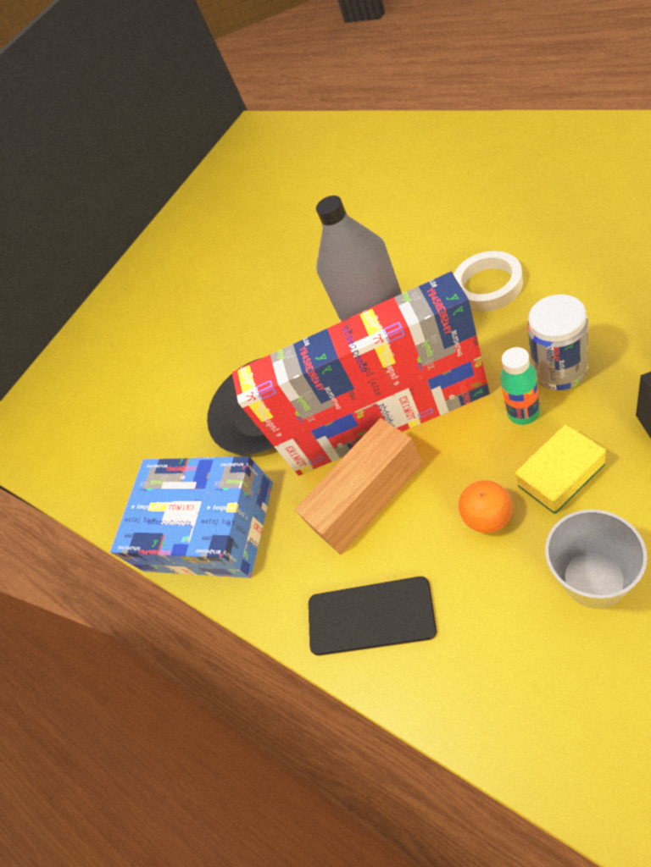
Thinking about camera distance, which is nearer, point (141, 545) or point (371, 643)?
point (371, 643)

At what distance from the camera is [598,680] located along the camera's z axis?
2.004 ft

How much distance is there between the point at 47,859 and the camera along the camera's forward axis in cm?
46.0

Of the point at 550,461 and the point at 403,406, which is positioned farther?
the point at 403,406

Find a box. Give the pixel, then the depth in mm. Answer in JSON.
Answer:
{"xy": [195, 516], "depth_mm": 795}

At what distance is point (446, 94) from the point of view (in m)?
2.497

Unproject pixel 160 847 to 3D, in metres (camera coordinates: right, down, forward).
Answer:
(-0.162, 0.408, 0.593)

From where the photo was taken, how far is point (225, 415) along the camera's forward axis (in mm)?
971

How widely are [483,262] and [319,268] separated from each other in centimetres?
34.7

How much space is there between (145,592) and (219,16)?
11.216ft

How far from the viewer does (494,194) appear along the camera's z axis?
1037mm

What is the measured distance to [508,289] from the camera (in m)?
0.885

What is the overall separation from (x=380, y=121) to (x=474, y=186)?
0.341m

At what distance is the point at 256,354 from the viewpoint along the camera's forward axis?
103.4 centimetres

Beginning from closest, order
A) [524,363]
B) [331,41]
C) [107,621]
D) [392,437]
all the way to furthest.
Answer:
[524,363], [392,437], [107,621], [331,41]

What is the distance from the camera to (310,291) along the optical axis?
1.070 meters

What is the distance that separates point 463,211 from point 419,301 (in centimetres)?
43.0

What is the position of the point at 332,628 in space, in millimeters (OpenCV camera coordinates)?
(9, 236, 726)
